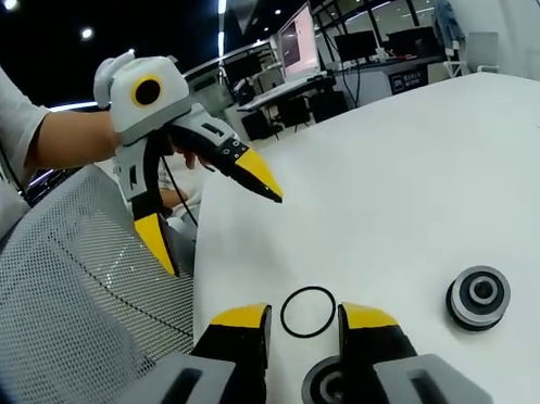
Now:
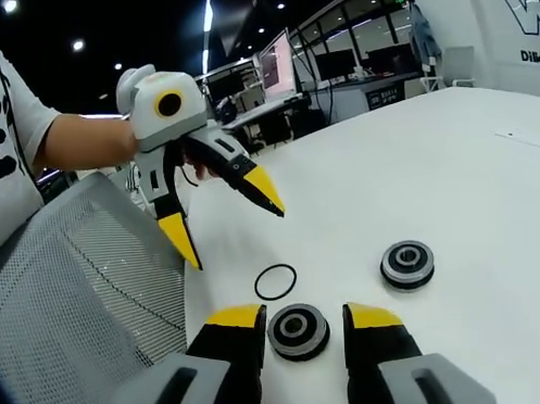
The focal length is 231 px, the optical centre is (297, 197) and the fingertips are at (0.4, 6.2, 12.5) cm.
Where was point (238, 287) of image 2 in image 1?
[251, 288]
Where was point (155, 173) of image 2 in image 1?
[135, 168]
